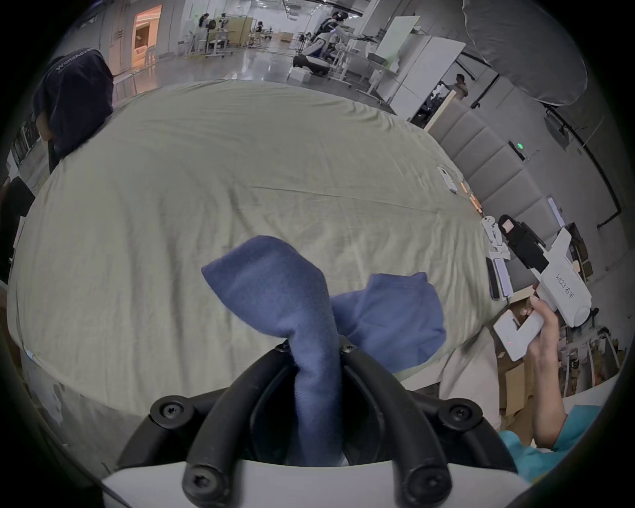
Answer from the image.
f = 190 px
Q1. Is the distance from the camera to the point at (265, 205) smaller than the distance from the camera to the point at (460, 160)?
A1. yes

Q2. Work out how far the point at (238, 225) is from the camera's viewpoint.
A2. roughly 0.28 m

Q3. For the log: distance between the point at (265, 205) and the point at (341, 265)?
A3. roughly 0.17 m

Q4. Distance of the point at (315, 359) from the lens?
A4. roughly 0.08 m

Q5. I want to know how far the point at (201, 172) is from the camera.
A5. roughly 0.30 m

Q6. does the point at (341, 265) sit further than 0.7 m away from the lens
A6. no

